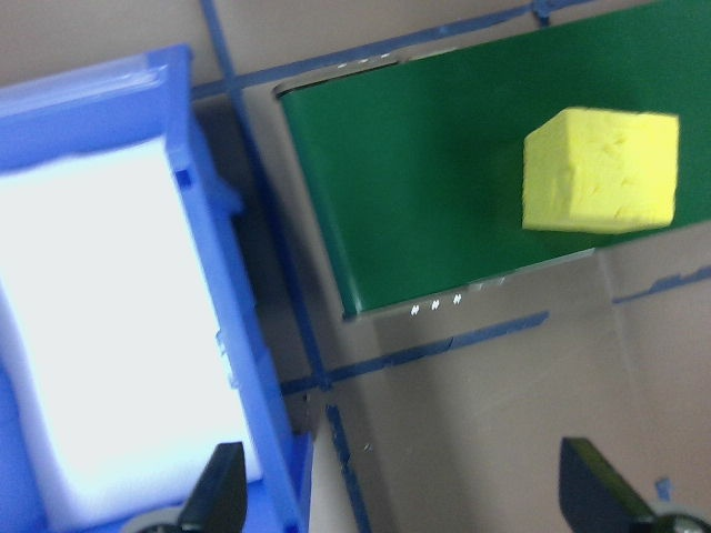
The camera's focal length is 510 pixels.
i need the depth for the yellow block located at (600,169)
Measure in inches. Roughly 10.8 inches
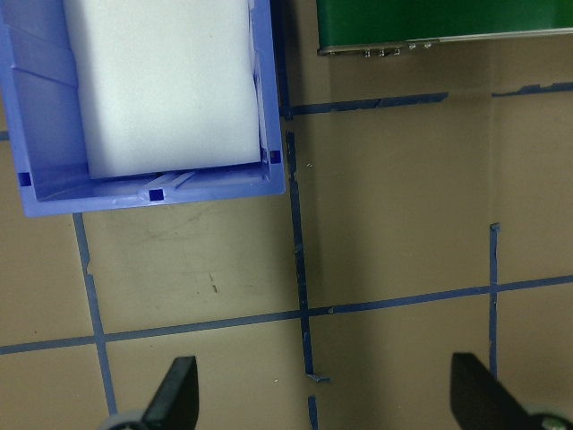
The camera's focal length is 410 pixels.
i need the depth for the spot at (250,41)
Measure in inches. Roughly 15.7 inches
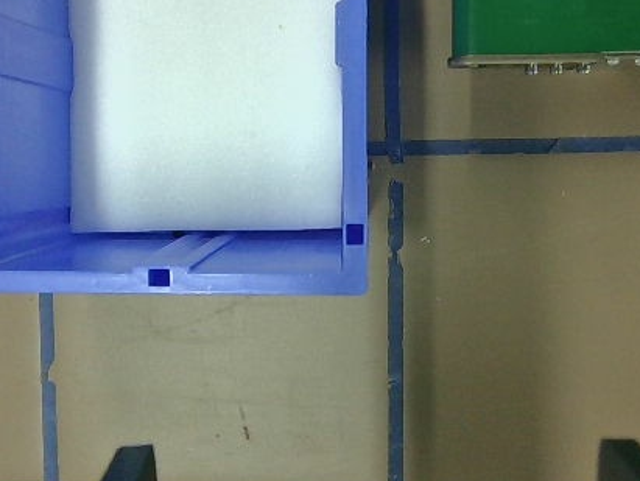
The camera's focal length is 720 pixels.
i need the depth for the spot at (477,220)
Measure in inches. Roughly 18.4 inches
